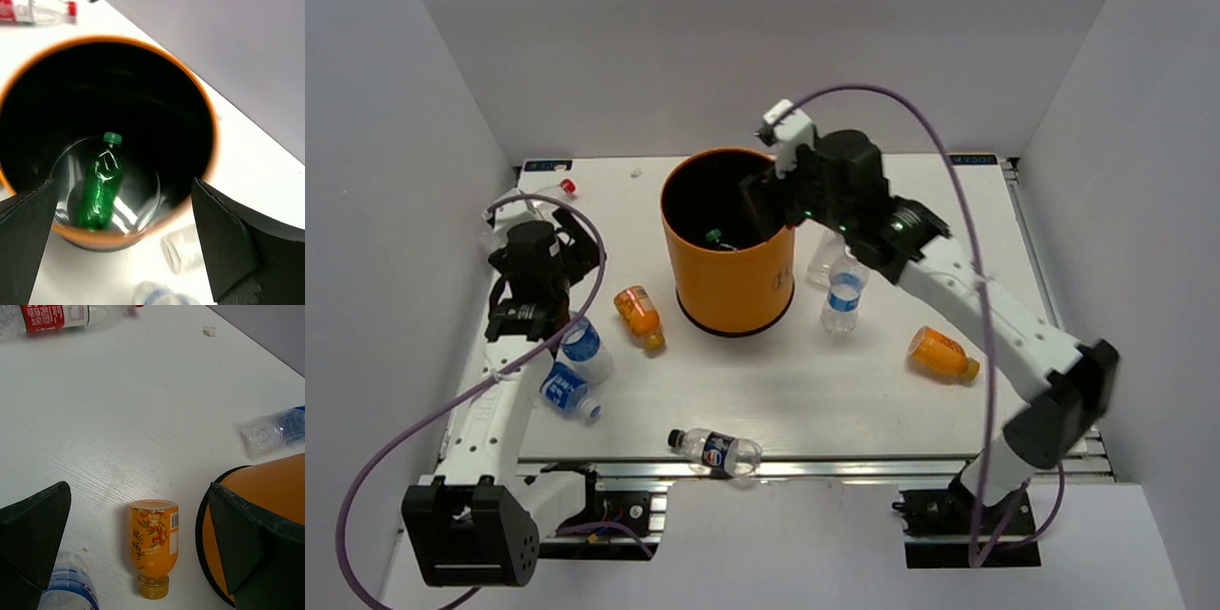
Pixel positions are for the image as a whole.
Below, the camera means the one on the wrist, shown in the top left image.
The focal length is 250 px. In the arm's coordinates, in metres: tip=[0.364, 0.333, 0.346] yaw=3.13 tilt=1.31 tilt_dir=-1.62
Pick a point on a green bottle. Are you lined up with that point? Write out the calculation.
Green bottle: at (98, 187)
Where the gripper would land if lowered straight down: (107, 239)
Offset right in the picture ≈ -0.020 m
Offset up in the picture ≈ 0.081 m
Picture right, in the arm's axes = (cos(yaw), sin(yaw)) = (cos(3.13), sin(3.13)) = (-1.000, 0.012)
Picture up, in the arm's axes = (-sin(yaw), cos(yaw)) = (-0.012, -1.000)
Move = offset right × picture right + offset up × picture up = -0.020 × (-1.000, 0.012) + 0.081 × (-0.012, -1.000) = (0.019, -0.081) m
New position = tip + move = (0.364, 0.333) + (0.019, -0.081) = (0.383, 0.252) m
Distance to move = √(0.019² + (-0.081)²) = 0.083 m
Lined up (within 0.02 m)? 0.083 ≥ 0.02, so no
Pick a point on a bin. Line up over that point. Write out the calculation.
Bin: at (212, 136)
Where the gripper would land if lowered straight down: (107, 239)
Offset right in the picture ≈ 0.096 m
Offset up in the picture ≈ 0.079 m
Picture right, in the arm's axes = (cos(yaw), sin(yaw)) = (cos(3.13), sin(3.13)) = (-1.000, 0.012)
Picture up, in the arm's axes = (-sin(yaw), cos(yaw)) = (-0.012, -1.000)
Move = offset right × picture right + offset up × picture up = 0.096 × (-1.000, 0.012) + 0.079 × (-0.012, -1.000) = (-0.097, -0.078) m
New position = tip + move = (0.364, 0.333) + (-0.097, -0.078) = (0.267, 0.255) m
Distance to move = √((-0.097)² + (-0.078)²) = 0.124 m
Lined up before moving (within 0.02 m)? 0.124 ≥ 0.02, so no
